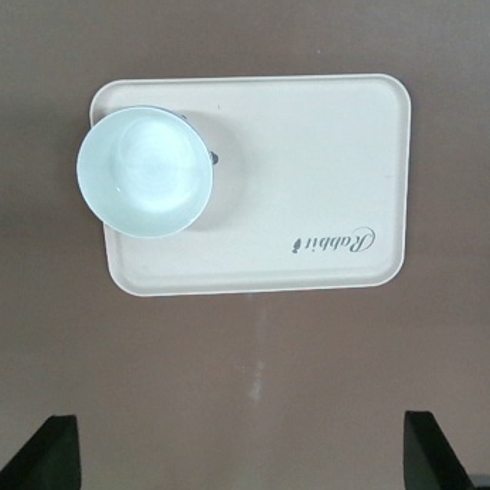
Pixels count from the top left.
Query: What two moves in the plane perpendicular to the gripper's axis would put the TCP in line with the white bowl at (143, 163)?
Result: 120 millimeters left, 80 millimeters up
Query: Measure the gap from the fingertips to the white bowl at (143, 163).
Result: ~396 millimeters
